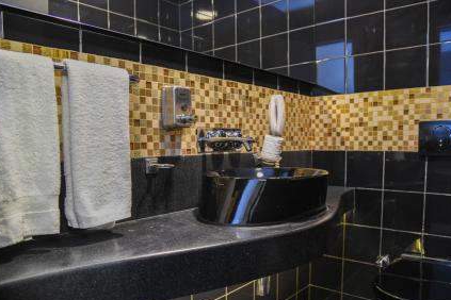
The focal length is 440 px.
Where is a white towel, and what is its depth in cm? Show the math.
Position in the image: (20, 144)
Edges: (14, 52), (25, 237)
Apparent size = √((25 − 14)² + (237 − 52)²) = 185 px
Actual size ≈ 48.3 cm
Distance from the camera = focal length × actual size ÷ apparent size = 440 × 48.3 ÷ 185 = 114.9 cm
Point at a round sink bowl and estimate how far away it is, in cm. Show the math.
Position in the image: (261, 195)
Edges: (199, 200), (326, 189)
Apparent size = √((326 − 199)² + (200 − 189)²) = 127 px
Actual size ≈ 42.6 cm
Distance from the camera = focal length × actual size ÷ apparent size = 440 × 42.6 ÷ 127 = 147.6 cm
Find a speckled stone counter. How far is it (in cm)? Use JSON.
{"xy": [149, 263], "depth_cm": 116.5}
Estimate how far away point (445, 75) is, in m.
2.09
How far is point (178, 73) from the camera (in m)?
1.68
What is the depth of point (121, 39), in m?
1.50
